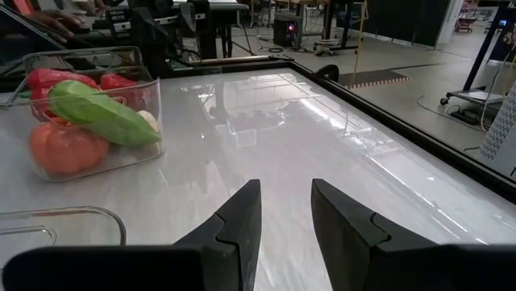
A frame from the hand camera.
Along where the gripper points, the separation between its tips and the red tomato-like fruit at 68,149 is 19.7 centimetres.
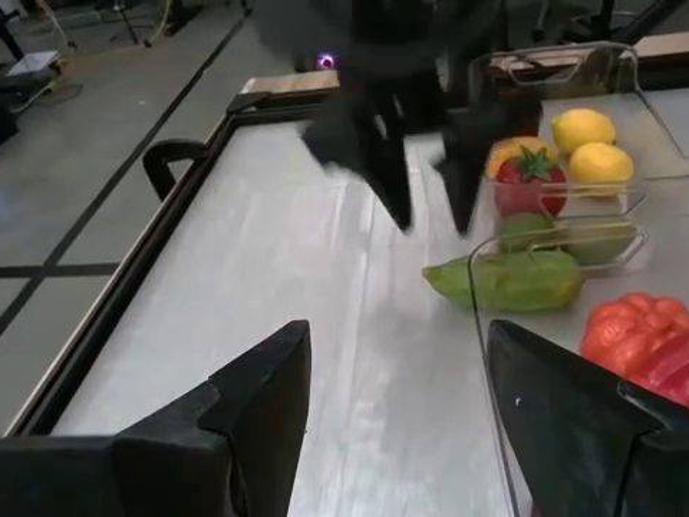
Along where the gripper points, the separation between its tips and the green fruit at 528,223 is 29.1 centimetres.
